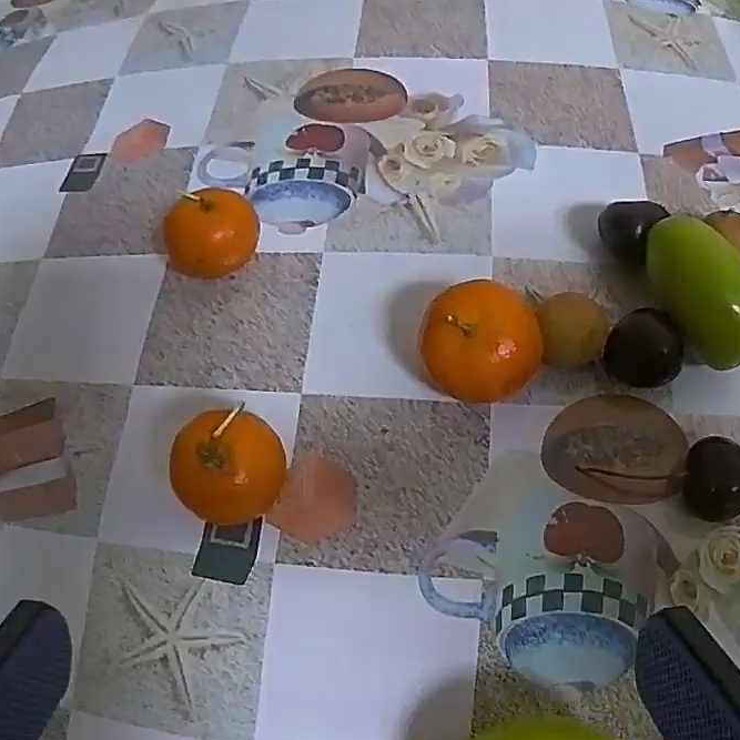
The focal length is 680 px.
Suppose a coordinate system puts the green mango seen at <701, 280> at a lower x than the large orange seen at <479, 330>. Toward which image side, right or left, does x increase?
left
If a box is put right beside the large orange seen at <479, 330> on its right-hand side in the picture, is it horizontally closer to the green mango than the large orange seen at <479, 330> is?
yes
